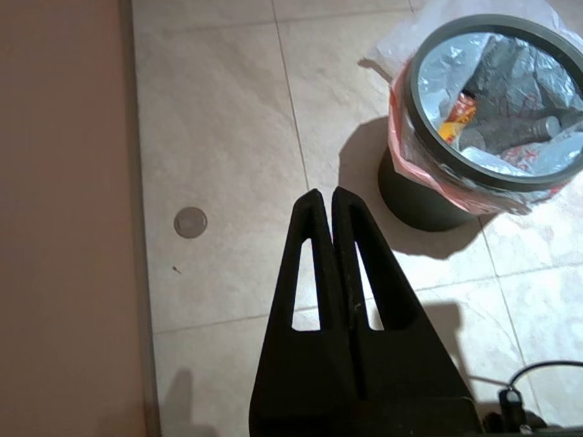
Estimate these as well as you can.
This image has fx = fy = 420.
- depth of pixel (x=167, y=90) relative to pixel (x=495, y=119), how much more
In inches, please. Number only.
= 7.2
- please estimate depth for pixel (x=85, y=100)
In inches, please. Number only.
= 23.0
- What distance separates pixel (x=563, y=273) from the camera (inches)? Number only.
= 29.7
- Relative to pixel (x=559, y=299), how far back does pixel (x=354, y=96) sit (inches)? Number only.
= 4.9
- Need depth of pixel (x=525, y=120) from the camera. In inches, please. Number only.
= 24.1
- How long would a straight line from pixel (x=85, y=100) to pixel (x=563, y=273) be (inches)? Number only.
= 32.9
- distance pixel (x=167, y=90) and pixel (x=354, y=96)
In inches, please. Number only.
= 14.8
